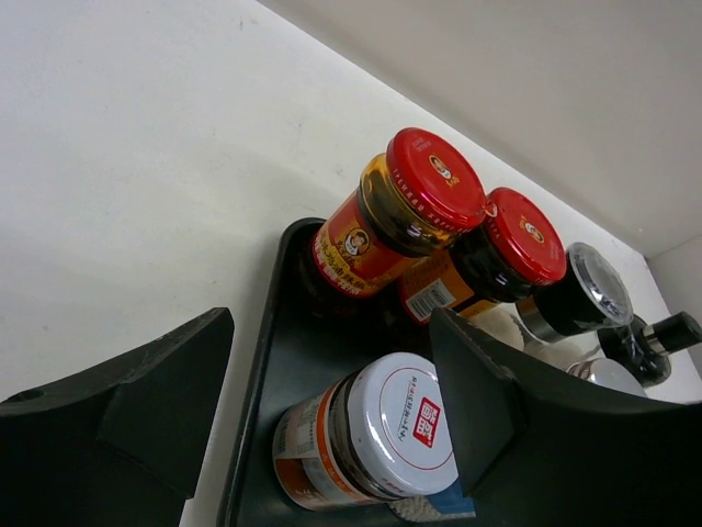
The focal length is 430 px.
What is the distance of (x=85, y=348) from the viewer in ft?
0.712

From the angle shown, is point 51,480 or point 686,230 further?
point 686,230

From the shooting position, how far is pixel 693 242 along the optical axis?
2.595ft

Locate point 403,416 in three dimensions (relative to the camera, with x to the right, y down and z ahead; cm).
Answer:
(2.6, 6.4, 18.6)

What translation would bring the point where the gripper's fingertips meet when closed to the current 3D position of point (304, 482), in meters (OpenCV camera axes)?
(-0.014, 0.090, 0.063)

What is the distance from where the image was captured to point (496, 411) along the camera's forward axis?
0.087 m

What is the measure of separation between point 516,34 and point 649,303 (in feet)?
1.611

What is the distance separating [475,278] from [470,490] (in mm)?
165

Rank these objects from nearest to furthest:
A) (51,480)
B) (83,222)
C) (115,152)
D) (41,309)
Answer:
(51,480) < (41,309) < (83,222) < (115,152)

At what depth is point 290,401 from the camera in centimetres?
26.5

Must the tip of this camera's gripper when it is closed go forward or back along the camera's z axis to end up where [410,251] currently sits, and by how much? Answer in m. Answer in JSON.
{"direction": "forward", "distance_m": 0.087}

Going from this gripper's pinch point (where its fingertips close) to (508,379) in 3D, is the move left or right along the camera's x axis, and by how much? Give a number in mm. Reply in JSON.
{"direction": "right", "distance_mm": 37}

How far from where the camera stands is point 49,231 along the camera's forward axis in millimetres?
236

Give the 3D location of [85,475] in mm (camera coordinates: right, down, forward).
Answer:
(-40, 32, 65)

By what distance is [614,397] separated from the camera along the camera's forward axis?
0.231ft

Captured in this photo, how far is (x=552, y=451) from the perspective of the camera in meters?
0.064

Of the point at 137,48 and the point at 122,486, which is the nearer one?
the point at 122,486

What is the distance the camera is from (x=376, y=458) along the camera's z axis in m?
0.172

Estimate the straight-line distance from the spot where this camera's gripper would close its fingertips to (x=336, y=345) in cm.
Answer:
16.0

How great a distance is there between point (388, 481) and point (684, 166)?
0.753 metres

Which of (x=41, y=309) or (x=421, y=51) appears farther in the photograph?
(x=421, y=51)

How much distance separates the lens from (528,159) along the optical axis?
26.43 inches

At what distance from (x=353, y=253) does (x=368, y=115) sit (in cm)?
29.1

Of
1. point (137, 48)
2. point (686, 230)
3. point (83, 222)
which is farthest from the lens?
point (686, 230)

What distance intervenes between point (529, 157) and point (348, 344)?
1.691 feet

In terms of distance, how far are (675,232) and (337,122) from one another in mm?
707

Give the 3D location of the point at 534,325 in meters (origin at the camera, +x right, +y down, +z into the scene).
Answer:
(0.138, 0.040, 0.305)
